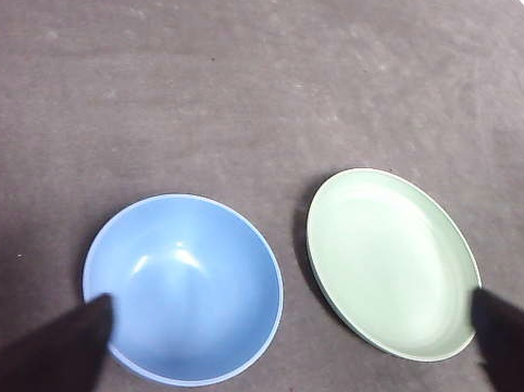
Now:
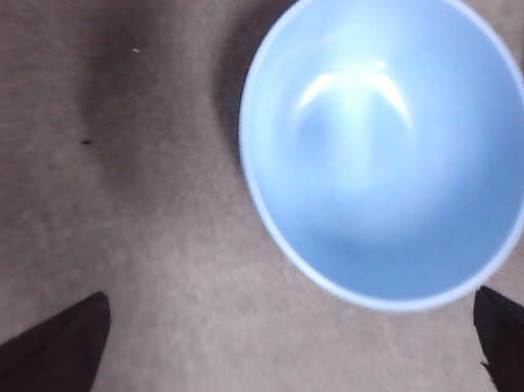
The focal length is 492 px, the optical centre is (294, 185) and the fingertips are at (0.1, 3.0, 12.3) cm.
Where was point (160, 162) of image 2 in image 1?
[33, 325]
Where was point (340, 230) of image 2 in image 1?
[166, 349]
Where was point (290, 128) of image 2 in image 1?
[126, 288]
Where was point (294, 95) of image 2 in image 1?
[127, 269]
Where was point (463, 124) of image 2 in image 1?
[243, 277]
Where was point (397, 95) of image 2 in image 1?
[198, 264]
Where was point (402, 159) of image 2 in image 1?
[206, 303]
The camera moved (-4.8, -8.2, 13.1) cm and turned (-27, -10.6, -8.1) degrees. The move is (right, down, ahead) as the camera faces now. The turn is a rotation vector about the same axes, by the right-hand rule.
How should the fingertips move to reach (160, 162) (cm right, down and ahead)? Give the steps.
Same point in image 1: (33, 325)
Lens distortion: small
With the camera's turn undone = (33, 325) rotated by (27, 10.6, 8.1) degrees = (142, 58)
Disparity in y = 58 − 162 = -104 px
Pixels from centre = 58 − 185 = -127 px
Depth = (focal length × move down − pixels from centre × move ahead) / disparity = (492 × (-8.2) − (-127) × 13.1) / (-104) = (-4034.4 − (-1663.7)) / (-104) = -2370.7 / (-104) = 22.8 cm
Right of the camera = (x − centre x) × depth / focal length = (160 − 294) × 22.8 / 492 = -6.2 cm
Down from the camera = (y − centre y) × depth / focal length = (162 − 185) × 22.8 / 492 = -1.1 cm
From the fingertips = (right, down, depth) − fingertips = (-6.2, -1.1, 22.8) − (0.1, 3.0, 12.3) = (-6.3, -4.1, 10.5) cm
Between the fingers? no
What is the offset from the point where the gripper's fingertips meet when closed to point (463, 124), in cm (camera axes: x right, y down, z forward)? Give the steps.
Same point in image 1: (243, 277)
Lens distortion: small
With the camera's turn undone = (243, 277) rotated by (27, 10.6, 8.1) degrees = (340, 39)
Disparity in x = 340 − 463 = -123 px
Pixels from centre = 340 − 294 = 46 px
Depth = (focal length × move right − pixels from centre × move ahead) / disparity = (492 × (-4.8) − 46 × 13.1) / (-123) = (-2361.6 − 602.6) / (-123) = -2964.2 / (-123) = 24.1 cm
Right of the camera = (x − centre x) × depth / focal length = (463 − 294) × 24.1 / 492 = 8.3 cm
Down from the camera = (y − centre y) × depth / focal length = (124 − 185) × 24.1 / 492 = -3.0 cm
From the fingertips = (right, down, depth) − fingertips = (8.3, -3.0, 24.1) − (0.1, 3.0, 12.3) = (8.2, -6.0, 11.8) cm
Between the fingers? no
